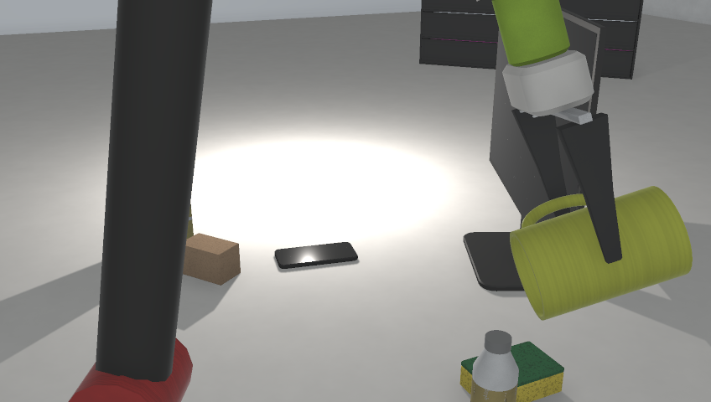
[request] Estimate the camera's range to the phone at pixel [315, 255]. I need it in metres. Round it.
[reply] 1.3 m.
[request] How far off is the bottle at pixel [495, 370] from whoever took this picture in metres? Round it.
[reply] 0.8 m.
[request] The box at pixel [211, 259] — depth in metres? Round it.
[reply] 1.2 m.
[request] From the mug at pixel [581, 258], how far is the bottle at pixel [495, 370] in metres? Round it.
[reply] 0.3 m.
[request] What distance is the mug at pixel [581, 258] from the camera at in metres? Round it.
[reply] 0.5 m.
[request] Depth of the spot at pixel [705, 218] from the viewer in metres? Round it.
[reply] 1.5 m.
